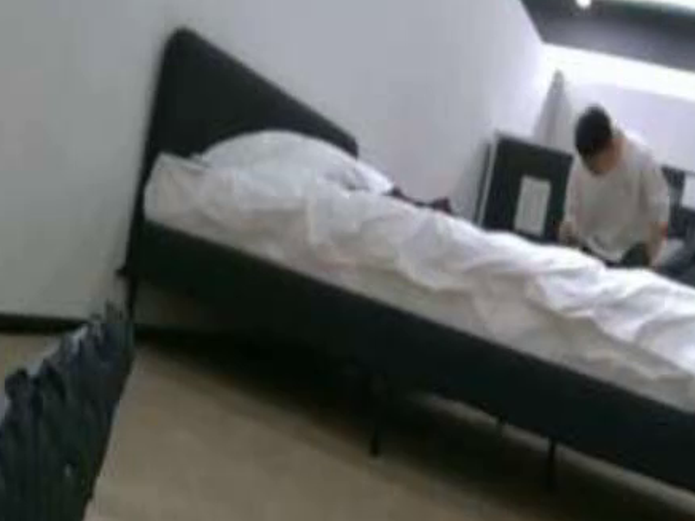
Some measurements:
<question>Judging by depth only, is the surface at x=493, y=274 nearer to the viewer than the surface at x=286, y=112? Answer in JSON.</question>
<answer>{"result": true}</answer>
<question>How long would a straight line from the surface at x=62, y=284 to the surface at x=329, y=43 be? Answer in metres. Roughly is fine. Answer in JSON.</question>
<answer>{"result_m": 1.6}</answer>
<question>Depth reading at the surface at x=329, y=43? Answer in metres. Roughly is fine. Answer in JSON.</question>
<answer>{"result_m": 3.6}</answer>
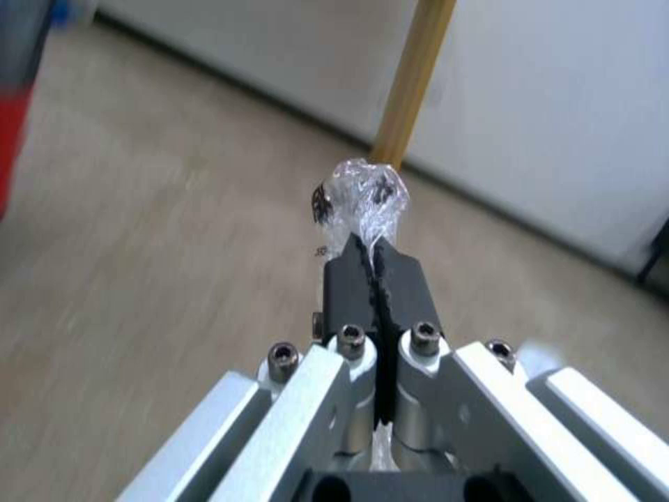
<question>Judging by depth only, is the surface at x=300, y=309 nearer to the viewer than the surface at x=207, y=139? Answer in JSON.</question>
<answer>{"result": true}</answer>
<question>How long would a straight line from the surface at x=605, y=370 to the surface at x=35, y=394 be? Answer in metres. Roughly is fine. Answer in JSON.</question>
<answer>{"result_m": 0.9}</answer>
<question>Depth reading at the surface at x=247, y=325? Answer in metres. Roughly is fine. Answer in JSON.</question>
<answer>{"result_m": 0.4}</answer>
